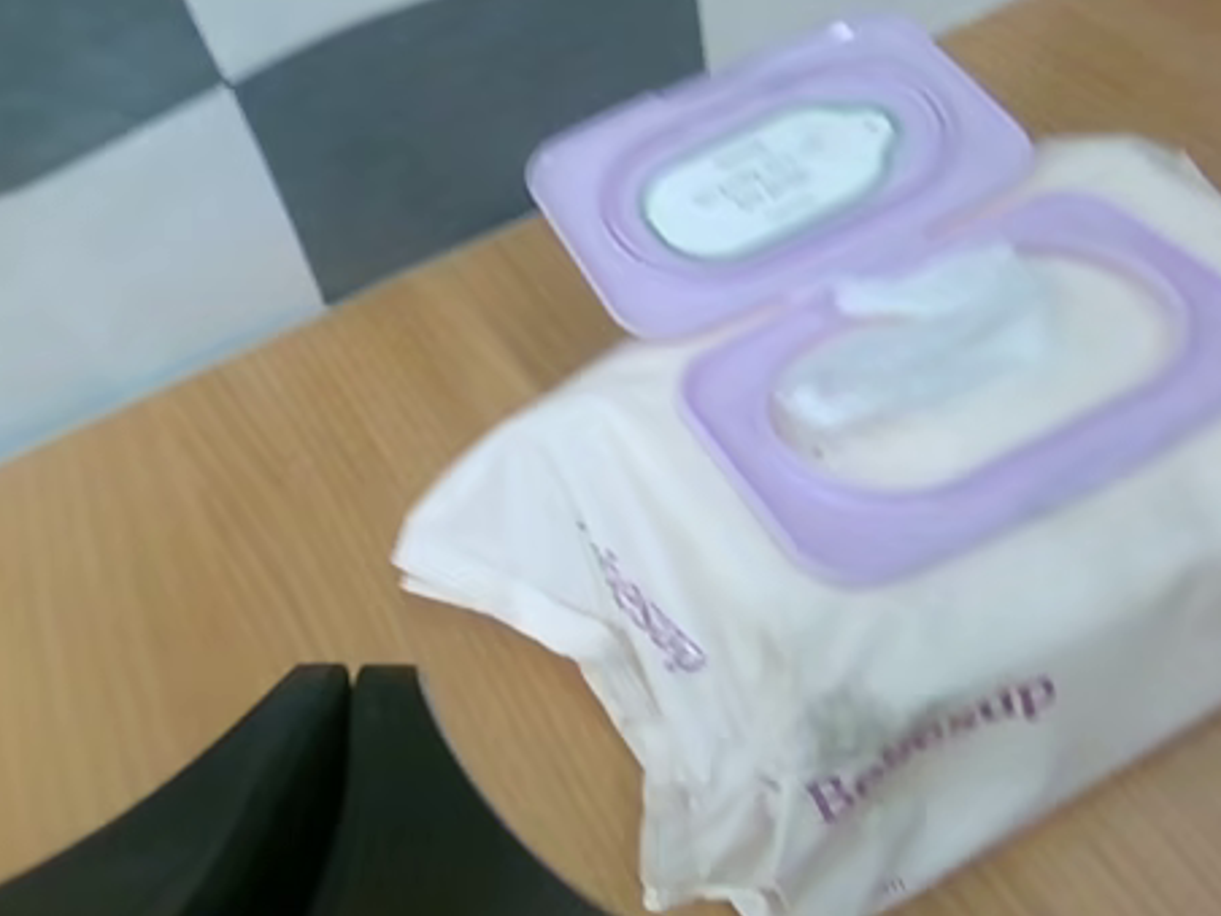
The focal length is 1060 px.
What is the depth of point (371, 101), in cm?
32.7
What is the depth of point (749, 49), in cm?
36.7
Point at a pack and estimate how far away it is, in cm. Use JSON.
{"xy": [938, 598], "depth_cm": 19.4}
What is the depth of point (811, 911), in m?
0.209
